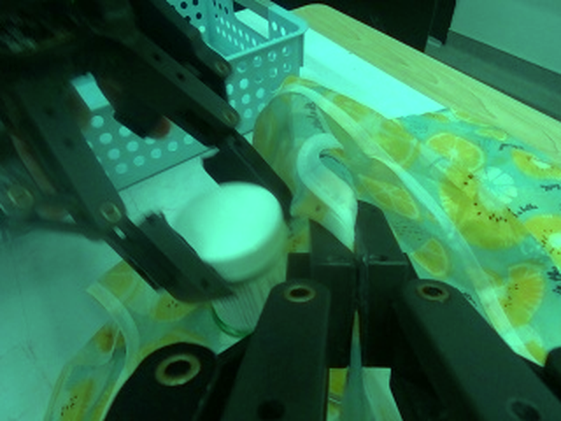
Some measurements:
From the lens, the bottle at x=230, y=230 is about 11.5 centimetres away.
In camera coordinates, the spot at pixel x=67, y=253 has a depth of 29.3 centimetres.
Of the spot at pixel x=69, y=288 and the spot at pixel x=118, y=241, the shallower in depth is the spot at pixel x=118, y=241.
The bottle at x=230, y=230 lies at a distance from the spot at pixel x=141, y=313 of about 13.9 centimetres.
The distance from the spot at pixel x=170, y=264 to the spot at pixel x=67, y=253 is 21.3 centimetres.
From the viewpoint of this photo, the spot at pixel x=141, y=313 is 22.5 centimetres away.
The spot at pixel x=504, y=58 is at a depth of 150.8 centimetres.
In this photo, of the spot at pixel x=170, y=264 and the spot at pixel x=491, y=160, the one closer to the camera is the spot at pixel x=170, y=264.
